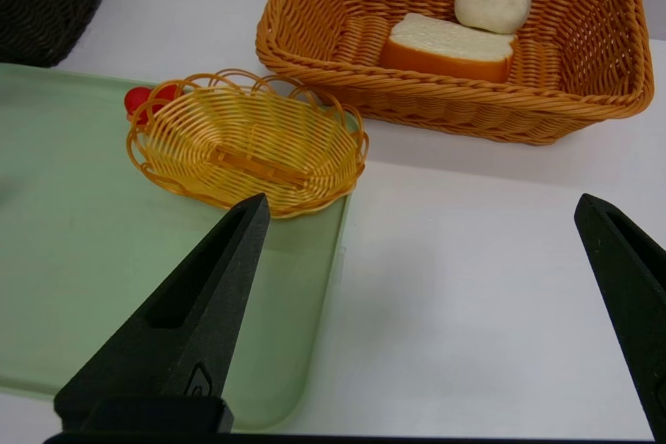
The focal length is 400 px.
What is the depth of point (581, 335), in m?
0.294
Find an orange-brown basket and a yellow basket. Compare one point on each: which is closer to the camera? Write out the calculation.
Orange-brown basket: pixel (481, 102), depth ≈ 28.4 cm
Yellow basket: pixel (246, 148), depth ≈ 33.7 cm
Comparison: 28.4 < 33.7
Closer to the camera: orange-brown basket
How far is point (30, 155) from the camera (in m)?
0.350
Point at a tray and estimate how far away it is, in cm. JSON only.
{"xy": [62, 258], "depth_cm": 31.0}
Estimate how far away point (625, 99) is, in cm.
27.6
